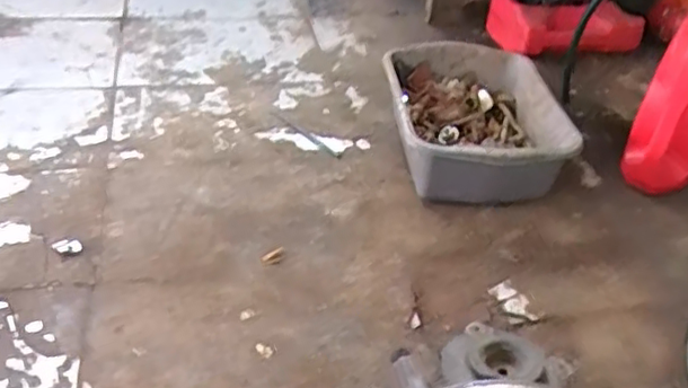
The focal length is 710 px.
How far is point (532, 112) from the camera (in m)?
1.05
